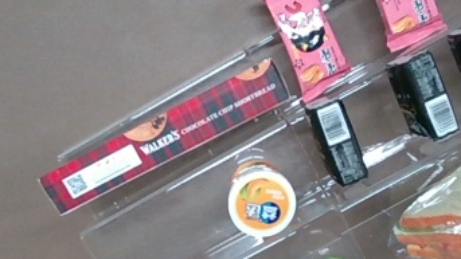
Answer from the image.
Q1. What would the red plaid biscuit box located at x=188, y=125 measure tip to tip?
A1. approximately 0.237 m

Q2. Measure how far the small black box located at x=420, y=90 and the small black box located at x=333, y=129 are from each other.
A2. approximately 0.078 m

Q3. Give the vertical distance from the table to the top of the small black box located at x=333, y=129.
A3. approximately 0.146 m

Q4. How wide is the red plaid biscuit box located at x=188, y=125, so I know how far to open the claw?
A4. approximately 0.038 m

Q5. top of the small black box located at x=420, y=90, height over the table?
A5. approximately 0.146 m

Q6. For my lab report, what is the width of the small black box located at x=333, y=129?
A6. approximately 0.031 m

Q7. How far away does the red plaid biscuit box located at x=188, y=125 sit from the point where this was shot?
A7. approximately 0.464 m

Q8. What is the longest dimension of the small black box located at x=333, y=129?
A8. approximately 0.071 m

